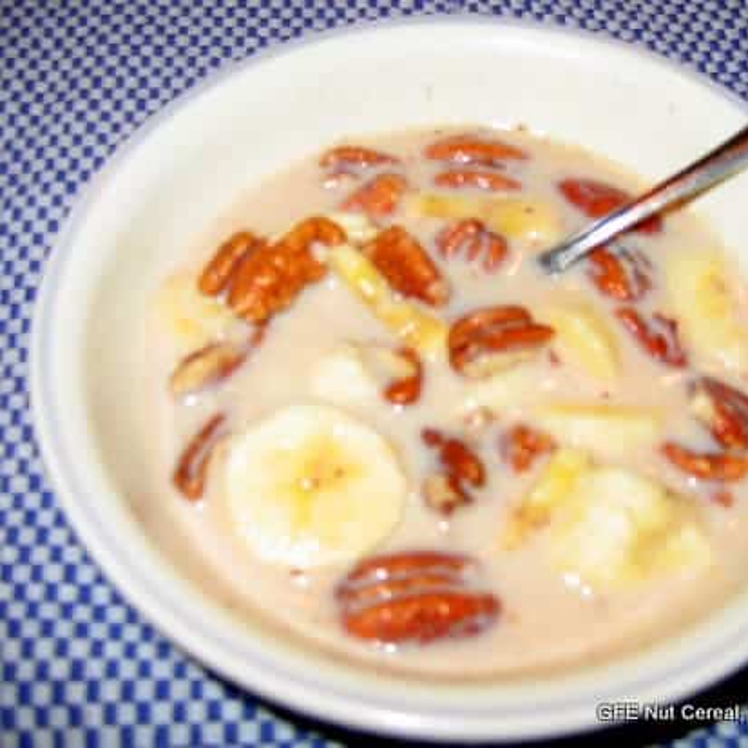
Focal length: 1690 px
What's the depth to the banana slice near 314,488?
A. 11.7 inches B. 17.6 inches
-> A.
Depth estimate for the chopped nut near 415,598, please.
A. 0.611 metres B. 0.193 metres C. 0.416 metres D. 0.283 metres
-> D.
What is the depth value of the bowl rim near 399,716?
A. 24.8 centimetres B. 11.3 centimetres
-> A.
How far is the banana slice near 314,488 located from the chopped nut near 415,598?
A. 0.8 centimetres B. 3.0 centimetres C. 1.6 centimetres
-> B.
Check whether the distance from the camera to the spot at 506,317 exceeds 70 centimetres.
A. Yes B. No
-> B.
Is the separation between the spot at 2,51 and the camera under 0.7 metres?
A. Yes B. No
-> A.
